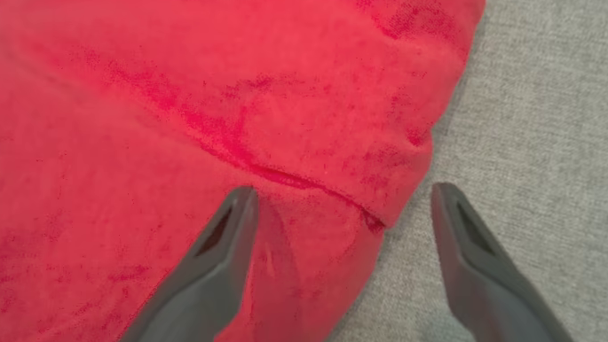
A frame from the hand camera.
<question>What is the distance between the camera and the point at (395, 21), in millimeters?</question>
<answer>Estimated at 133 mm.</answer>
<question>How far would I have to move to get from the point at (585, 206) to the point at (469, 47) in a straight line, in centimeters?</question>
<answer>Close to 6.1 cm.</answer>
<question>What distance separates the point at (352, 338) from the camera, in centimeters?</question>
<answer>Somewhere near 13.6 cm.</answer>
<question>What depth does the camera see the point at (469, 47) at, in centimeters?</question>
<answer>13.8 cm from the camera.</answer>
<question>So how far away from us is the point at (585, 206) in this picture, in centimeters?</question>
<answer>12.6 cm.</answer>
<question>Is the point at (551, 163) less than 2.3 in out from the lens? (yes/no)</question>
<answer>No</answer>
